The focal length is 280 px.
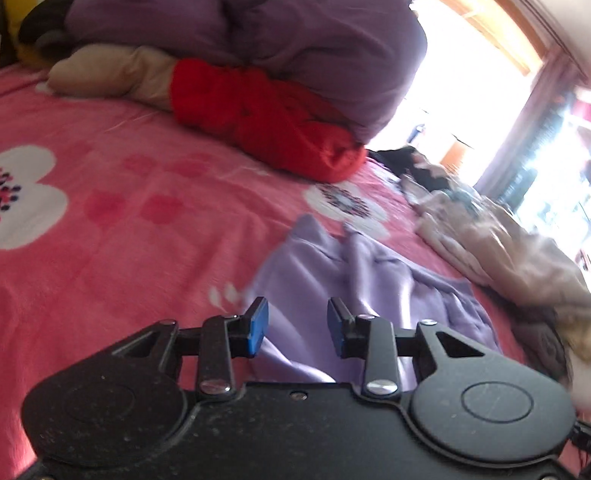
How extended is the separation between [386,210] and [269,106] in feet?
1.126

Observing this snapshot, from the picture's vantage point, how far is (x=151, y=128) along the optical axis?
36.9 cm

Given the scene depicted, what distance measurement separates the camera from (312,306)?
0.250 metres

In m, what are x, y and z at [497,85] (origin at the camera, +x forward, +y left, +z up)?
(2.392, -2.437, 1.873)

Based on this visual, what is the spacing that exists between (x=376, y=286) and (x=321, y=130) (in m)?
0.327

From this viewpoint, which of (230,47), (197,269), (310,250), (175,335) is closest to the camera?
(175,335)

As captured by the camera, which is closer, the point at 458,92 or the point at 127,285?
the point at 127,285

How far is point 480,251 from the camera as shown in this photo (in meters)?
0.539

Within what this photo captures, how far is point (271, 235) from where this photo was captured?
0.319m

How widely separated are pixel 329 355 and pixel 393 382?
6.52 inches

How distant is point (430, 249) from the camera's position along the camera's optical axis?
21.85 inches

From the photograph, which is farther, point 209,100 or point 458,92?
point 458,92

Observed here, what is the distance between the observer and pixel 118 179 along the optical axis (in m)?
0.258

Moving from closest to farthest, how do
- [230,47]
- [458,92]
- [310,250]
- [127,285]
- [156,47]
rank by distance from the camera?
[127,285] < [310,250] < [156,47] < [230,47] < [458,92]

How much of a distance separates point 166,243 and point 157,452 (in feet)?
0.726

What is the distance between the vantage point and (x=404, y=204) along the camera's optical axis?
0.734 m

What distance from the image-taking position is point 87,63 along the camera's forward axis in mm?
313

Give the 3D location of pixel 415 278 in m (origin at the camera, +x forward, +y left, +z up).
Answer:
(0.388, -0.176, -0.056)

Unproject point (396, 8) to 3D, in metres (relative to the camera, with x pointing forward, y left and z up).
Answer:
(0.406, -0.205, 0.474)

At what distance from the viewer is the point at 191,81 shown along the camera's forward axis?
0.388 metres

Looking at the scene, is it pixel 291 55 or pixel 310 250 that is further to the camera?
pixel 291 55

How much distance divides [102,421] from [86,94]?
0.529m

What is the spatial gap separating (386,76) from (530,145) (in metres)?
2.219
